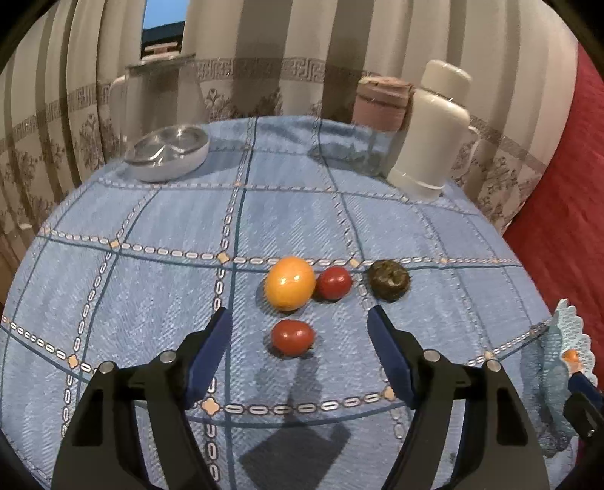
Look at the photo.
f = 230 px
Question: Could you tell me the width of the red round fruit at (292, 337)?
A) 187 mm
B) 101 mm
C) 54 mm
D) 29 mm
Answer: D

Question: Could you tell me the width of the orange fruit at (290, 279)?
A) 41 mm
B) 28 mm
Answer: A

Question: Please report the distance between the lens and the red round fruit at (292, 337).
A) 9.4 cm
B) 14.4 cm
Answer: B

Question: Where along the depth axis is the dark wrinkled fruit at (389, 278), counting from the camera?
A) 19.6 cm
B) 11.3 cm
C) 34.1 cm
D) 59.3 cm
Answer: A

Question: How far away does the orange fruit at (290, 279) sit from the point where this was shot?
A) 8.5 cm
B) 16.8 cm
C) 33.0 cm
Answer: B

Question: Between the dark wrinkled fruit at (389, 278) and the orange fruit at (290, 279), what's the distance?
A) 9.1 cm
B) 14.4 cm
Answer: A

